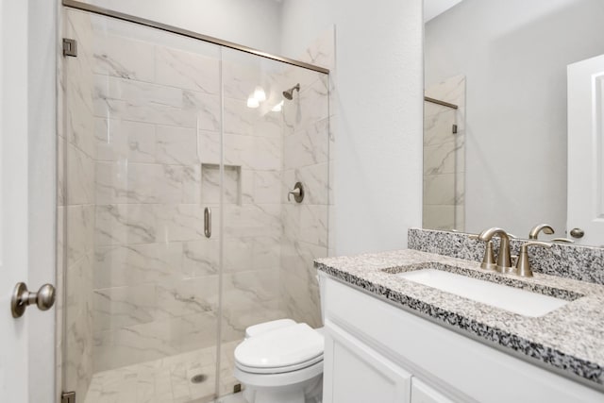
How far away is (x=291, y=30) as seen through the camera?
244 cm

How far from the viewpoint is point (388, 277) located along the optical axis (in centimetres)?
82

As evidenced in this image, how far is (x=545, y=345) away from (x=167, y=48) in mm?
2125

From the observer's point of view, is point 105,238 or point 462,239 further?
point 105,238

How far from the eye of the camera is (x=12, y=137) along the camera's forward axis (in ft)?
1.74

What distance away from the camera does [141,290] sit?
6.04 ft

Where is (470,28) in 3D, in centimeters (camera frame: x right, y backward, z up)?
(66, -116, 67)

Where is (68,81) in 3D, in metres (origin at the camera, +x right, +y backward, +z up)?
(-1.04, -1.32, 0.53)

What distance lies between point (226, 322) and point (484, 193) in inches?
64.2

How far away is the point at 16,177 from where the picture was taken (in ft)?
1.80

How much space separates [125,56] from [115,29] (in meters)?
0.13

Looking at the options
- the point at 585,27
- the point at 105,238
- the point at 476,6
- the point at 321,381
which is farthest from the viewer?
the point at 105,238

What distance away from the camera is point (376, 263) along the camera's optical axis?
1.00 meters

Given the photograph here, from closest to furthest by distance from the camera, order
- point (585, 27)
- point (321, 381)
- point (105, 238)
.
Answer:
point (585, 27), point (321, 381), point (105, 238)

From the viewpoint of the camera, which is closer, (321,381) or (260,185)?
(321,381)

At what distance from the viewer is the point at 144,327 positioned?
185 cm

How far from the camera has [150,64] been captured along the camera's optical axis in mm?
1793

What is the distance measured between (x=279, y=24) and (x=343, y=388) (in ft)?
9.10

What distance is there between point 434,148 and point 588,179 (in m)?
0.53

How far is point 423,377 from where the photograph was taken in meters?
0.65

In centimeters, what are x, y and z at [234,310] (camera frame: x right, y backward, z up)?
(-44, -195, -72)

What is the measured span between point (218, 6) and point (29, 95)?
69.7 inches
